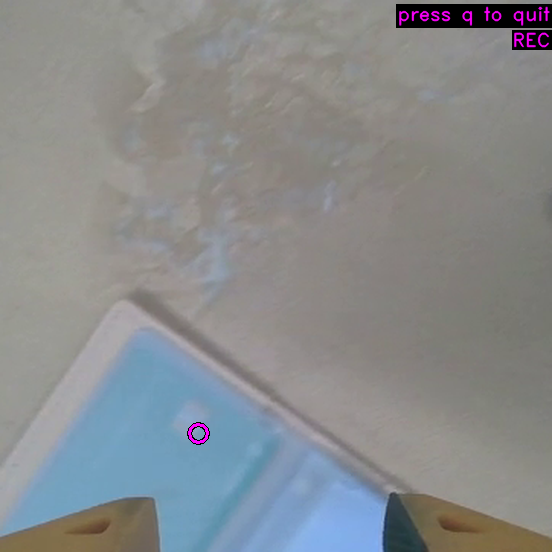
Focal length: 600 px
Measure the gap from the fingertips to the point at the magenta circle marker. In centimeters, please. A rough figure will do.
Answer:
10 cm
